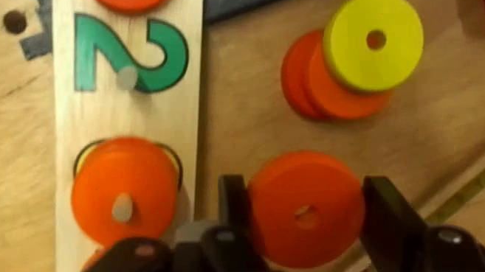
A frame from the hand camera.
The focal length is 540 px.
Would a person facing the camera see the yellow disc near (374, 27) to the right of the wooden block near (105, 110)? -> no
To push the yellow disc off the farther of the photo's left and right edges, which side of it do I poke, right or left? -> right
In OpenGL-style texture coordinates with v = 0 at the bottom of the image, which has the smaller v, the yellow disc or the wooden block near (105, 110)? -> the wooden block
